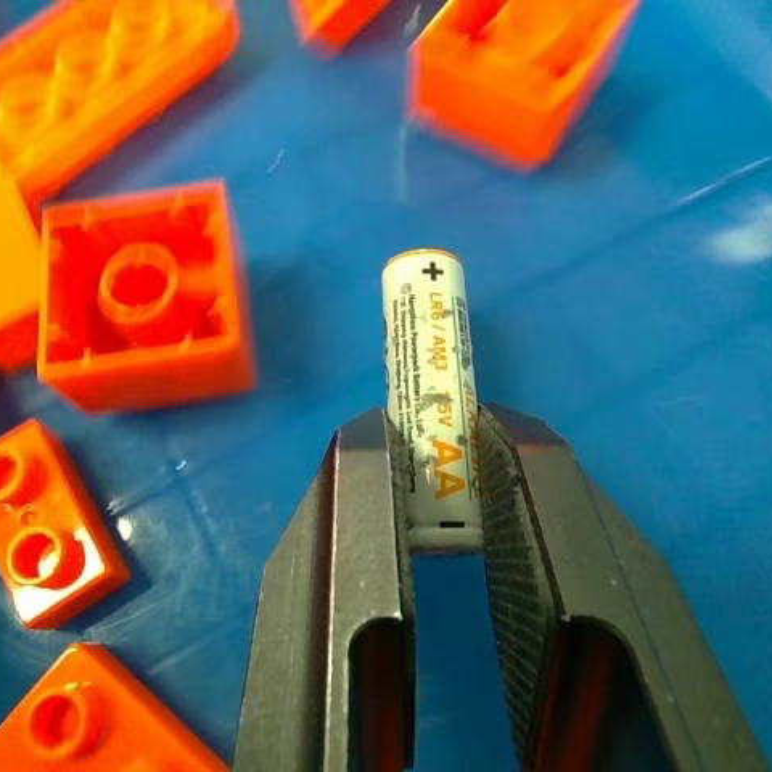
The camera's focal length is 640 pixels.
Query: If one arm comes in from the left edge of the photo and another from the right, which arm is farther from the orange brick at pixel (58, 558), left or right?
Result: Right.
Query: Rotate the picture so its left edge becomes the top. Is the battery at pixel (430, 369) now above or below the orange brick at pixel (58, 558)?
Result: Below.
